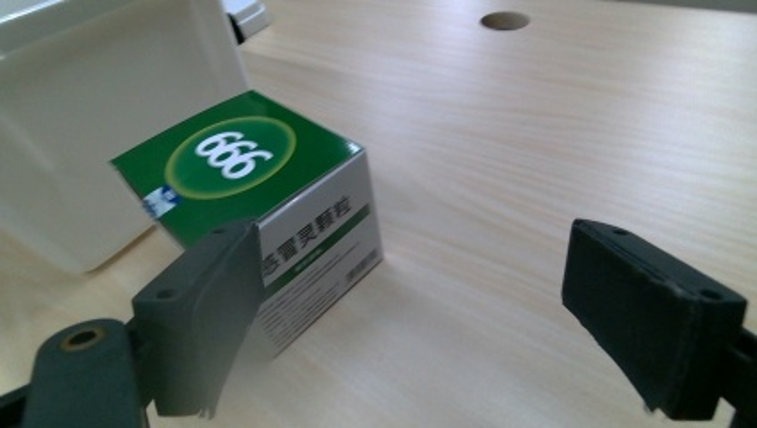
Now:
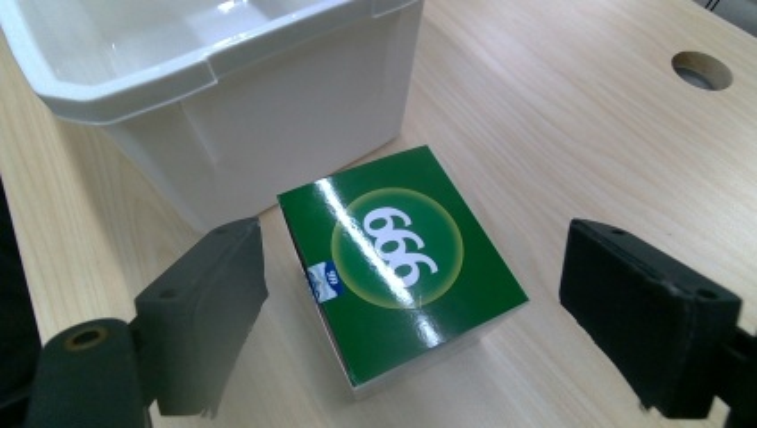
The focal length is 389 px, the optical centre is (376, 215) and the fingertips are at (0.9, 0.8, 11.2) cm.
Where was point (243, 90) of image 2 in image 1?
[48, 74]
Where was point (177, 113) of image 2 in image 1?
out of view
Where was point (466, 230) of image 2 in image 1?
[297, 126]
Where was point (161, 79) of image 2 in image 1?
out of view
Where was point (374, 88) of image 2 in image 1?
[204, 78]
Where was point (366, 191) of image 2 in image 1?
[198, 130]
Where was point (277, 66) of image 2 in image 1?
[78, 49]
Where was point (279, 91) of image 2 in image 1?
[95, 79]
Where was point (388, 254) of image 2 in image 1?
[222, 161]
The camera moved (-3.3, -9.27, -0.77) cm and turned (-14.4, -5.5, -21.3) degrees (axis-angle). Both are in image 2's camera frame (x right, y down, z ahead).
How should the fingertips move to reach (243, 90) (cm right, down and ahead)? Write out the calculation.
Match in image 1: (48, 74)
Lens distortion: small
Without the rotation = (48, 74) rotated by (14.4, 5.5, 21.3) degrees = (155, -155)
Disparity in y = -155 - 90 = -245 px
Pixels from centre = -155 - 215 = -370 px
Depth = (focal length · move down - pixels from centre · move ahead) / disparity = (389 · (-9.27) - (-370) · (-0.77)) / (-245) = (-3606.03 - 284.9) / (-245) = -3890.93 / (-245) = 15.9 cm
Right of the camera = (x - centre x) · depth / focal length = (243 - 376) · 15.9 / 389 = -5.4 cm
Down from the camera = (y - centre y) · depth / focal length = (90 - 215) · 15.9 / 389 = -5.1 cm
Offset = (right, down, depth) - fingertips = (-5.4, -5.1, 15.9) - (0.9, 0.8, 11.2) = (-6.3, -5.9, 4.7) cm
Between the fingers? no
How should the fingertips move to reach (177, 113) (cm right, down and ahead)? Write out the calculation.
Match in image 1: out of view, so can't triangulate
Depth ≈ 14.7 cm
Right of the camera = (x - centre x) · depth / focal length = (177 - 376) · 14.7 / 389 = -7.5 cm
Down from the camera = (y - centre y) · depth / focal length = (113 - 215) · 14.7 / 389 = -3.9 cm
Offset = (right, down, depth) - fingertips = (-7.5, -3.9, 14.7) - (0.9, 0.8, 11.2) = (-8.4, -4.7, 3.5) cm
Between the fingers? no
